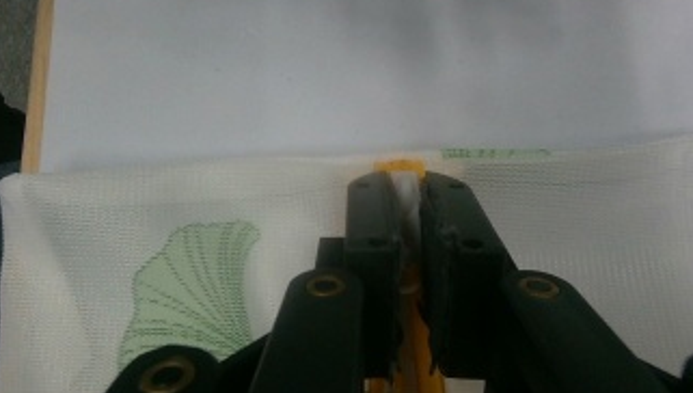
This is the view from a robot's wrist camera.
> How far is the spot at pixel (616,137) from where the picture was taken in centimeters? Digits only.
11.8
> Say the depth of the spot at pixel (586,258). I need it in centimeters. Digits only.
11.3
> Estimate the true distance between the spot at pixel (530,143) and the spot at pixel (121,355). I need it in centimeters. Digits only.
11.2
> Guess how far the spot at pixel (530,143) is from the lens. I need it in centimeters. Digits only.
11.9
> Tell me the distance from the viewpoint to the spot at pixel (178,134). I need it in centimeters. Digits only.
12.2
